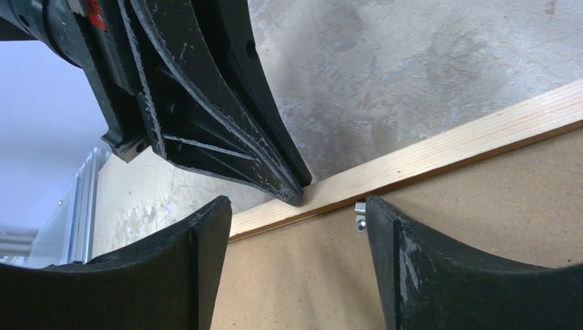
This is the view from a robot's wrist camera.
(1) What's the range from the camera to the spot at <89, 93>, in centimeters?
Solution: approx. 46.0 centimeters
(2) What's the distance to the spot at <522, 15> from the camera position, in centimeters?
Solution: approx. 14.0 centimeters
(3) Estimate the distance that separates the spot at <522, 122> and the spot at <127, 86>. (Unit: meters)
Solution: approx. 0.158 meters
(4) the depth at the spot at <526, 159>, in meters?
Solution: approx. 0.115 meters
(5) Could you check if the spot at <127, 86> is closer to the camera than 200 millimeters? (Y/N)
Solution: Y
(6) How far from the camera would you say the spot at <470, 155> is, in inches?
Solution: approx. 4.8 inches
